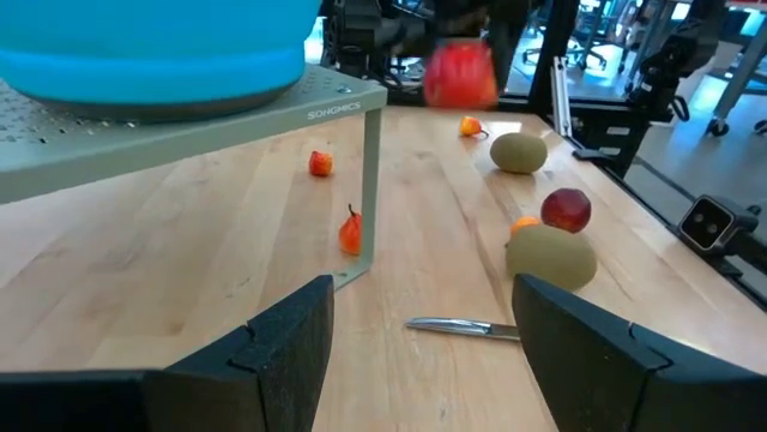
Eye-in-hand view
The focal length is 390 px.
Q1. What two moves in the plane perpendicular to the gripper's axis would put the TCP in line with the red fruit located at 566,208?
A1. It's 16.4 cm to the right and 6.2 cm down in the gripper's frame.

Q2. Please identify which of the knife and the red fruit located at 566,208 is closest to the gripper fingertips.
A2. The knife — that one's closer.

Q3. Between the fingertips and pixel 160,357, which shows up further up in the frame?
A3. In the frame, the fingertips appear further up.

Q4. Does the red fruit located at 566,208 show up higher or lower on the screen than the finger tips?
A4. The red fruit located at 566,208 is higher in the picture.

